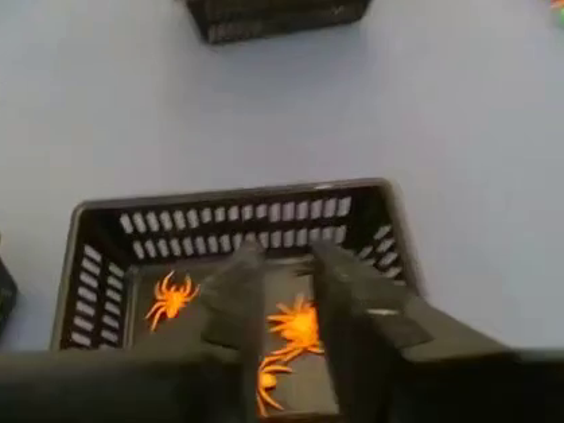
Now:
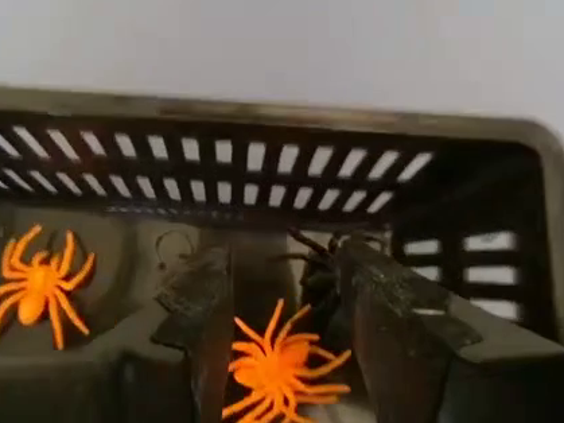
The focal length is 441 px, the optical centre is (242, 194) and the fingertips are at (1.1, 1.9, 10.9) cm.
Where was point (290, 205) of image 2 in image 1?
[294, 241]
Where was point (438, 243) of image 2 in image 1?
[370, 248]
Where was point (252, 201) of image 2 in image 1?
[277, 242]
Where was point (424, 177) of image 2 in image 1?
[352, 212]
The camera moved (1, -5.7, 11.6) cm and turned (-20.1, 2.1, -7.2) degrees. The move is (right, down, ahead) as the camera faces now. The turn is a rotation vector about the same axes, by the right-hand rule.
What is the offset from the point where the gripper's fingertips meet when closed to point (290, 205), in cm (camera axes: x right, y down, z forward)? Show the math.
Same point in image 1: (294, 241)
Lens distortion: small
With the camera's turn undone = (294, 241) rotated by (20.1, -2.1, 7.2) degrees = (282, 90)
Disparity in y = 90 − 205 = -115 px
Pixels from centre = 90 − 194 = -104 px
Depth = (focal length × move down − pixels from centre × move ahead) ÷ disparity = (441 × (-5.7) − (-104) × 11.6) ÷ (-115) = (-2513.7 − (-1206.4)) ÷ (-115) = -1307.3 ÷ (-115) = 11.4 cm
Right of the camera = (x − centre x) × depth ÷ focal length = (290 − 242) × 11.4 ÷ 441 = 1.2 cm
Down from the camera = (y − centre y) × depth ÷ focal length = (205 − 194) × 11.4 ÷ 441 = 0.3 cm
Offset = (right, down, depth) − fingertips = (1.2, 0.3, 11.4) − (1.1, 1.9, 10.9) = (0.1, -1.6, 0.5) cm
Between the fingers? maybe
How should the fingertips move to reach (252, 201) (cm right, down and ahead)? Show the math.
Same point in image 1: (277, 242)
Lens distortion: small
With the camera's turn undone = (277, 242) rotated by (20.1, -2.1, 7.2) degrees = (265, 89)
Disparity in y = 89 − 201 = -112 px
Pixels from centre = 89 − 194 = -105 px
Depth = (focal length × move down − pixels from centre × move ahead) ÷ disparity = (441 × (-5.7) − (-105) × 11.6) ÷ (-112) = (-2513.7 − (-1218)) ÷ (-112) = -1295.7 ÷ (-112) = 11.6 cm
Right of the camera = (x − centre x) × depth ÷ focal length = (252 − 242) × 11.6 ÷ 441 = 0.3 cm
Down from the camera = (y − centre y) × depth ÷ focal length = (201 − 194) × 11.6 ÷ 441 = 0.2 cm
Offset = (right, down, depth) − fingertips = (0.3, 0.2, 11.6) − (1.1, 1.9, 10.9) = (-0.8, -1.7, 0.7) cm
Between the fingers? maybe
